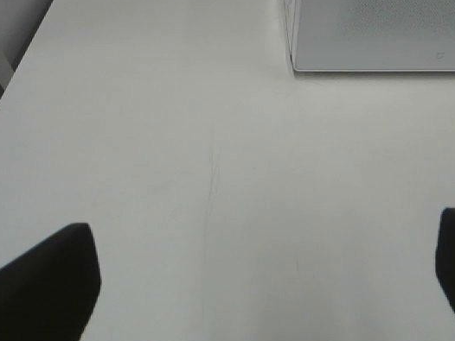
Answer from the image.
relative position of the microwave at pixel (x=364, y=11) wrt fingertips in gripper coords
Tell me briefly.
Head 11.0cm to the right, 3.9cm up and 39.0cm forward.
